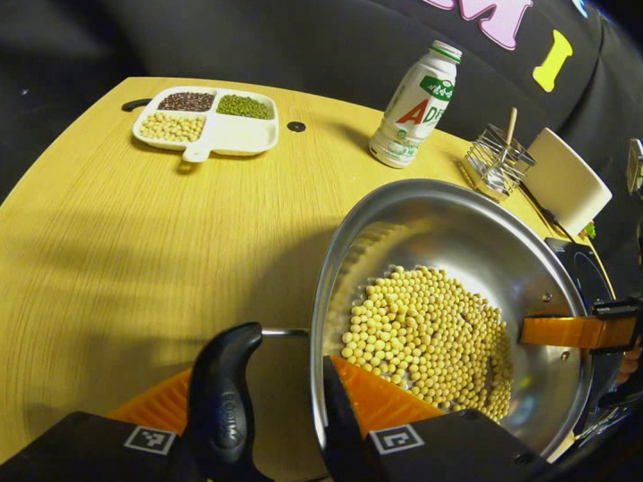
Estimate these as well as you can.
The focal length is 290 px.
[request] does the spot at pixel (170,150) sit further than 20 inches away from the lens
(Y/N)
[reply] N
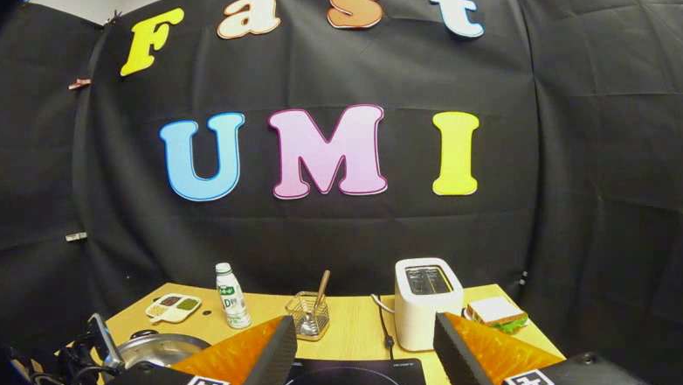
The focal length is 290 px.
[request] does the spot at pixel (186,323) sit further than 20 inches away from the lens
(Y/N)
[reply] Y
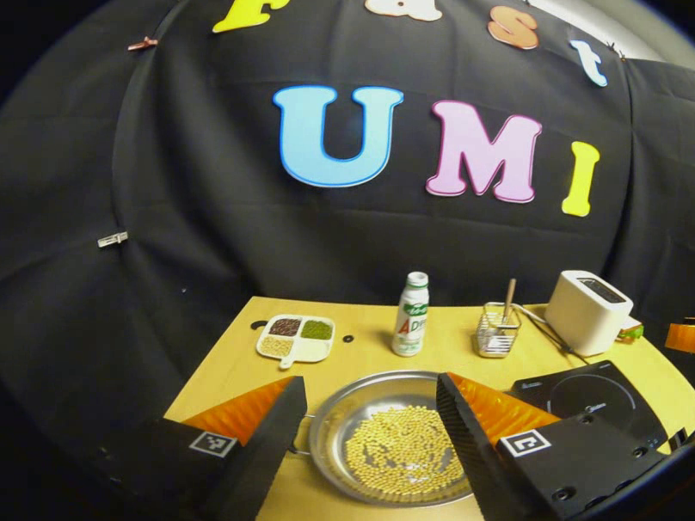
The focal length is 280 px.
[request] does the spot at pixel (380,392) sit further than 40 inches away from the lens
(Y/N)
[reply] N
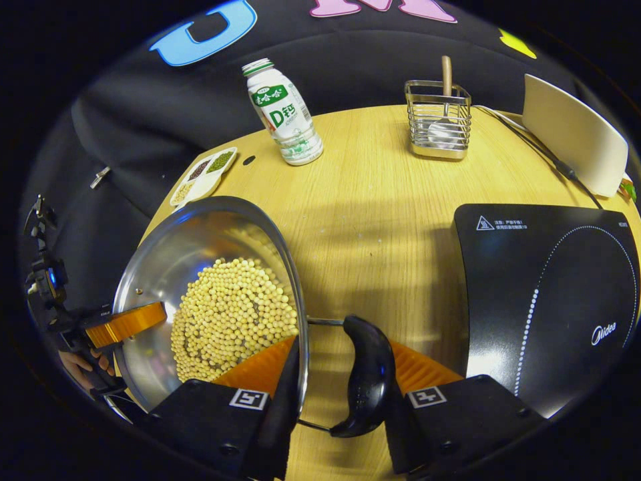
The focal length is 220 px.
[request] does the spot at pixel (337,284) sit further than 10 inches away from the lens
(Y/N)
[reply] N
